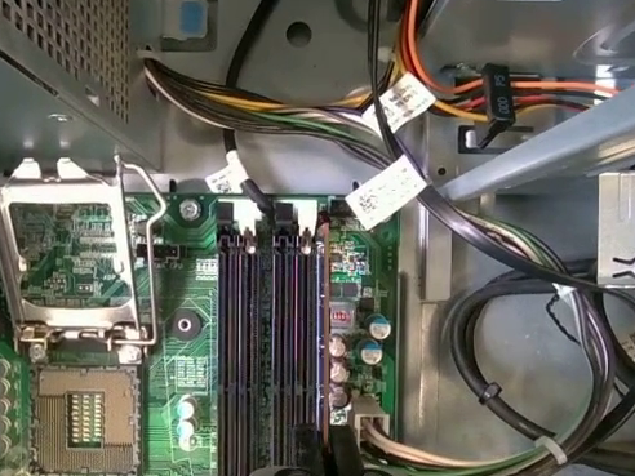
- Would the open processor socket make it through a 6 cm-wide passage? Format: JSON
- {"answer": true}
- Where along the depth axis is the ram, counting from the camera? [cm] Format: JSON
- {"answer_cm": 18.6}
